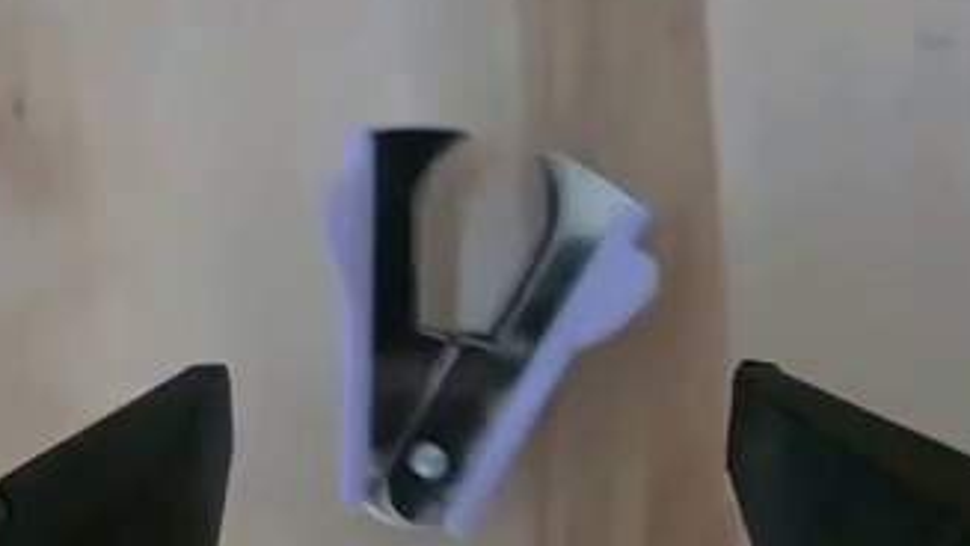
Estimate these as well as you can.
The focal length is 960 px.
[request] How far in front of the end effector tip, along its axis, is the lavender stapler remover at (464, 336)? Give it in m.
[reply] 0.028 m.
